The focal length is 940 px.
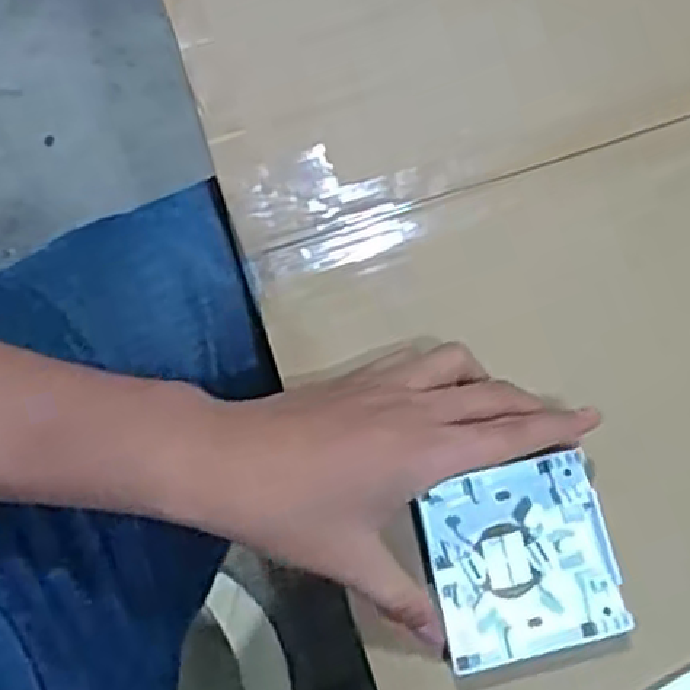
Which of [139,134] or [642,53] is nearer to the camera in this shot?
[642,53]

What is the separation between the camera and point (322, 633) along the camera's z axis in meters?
1.22

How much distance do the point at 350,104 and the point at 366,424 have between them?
230mm

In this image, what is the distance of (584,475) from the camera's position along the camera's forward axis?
18.71 inches

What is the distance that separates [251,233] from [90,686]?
0.23m

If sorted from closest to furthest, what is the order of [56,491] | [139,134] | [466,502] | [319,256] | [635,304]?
[56,491]
[466,502]
[319,256]
[635,304]
[139,134]

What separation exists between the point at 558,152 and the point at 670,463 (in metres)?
0.22

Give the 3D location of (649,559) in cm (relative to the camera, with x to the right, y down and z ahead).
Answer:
(19.4, 13.4, 60.3)

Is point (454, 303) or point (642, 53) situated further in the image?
point (454, 303)

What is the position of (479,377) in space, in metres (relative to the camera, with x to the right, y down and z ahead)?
(0.065, 0.015, 0.453)

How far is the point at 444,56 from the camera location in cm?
55.8

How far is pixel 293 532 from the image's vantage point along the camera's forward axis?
1.375 ft

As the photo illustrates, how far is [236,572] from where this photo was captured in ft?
4.00

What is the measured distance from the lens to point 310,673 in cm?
121.9

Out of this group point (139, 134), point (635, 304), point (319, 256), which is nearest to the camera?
point (319, 256)

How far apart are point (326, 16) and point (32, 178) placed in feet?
2.98

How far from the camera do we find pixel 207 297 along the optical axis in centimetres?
53.5

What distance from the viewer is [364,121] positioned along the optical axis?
55.9 centimetres

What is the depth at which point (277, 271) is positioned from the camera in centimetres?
51.9

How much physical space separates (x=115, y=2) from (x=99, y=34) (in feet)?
0.20

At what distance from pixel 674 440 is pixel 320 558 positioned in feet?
0.95

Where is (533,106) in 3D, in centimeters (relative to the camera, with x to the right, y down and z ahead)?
(11.4, -14.4, 54.8)
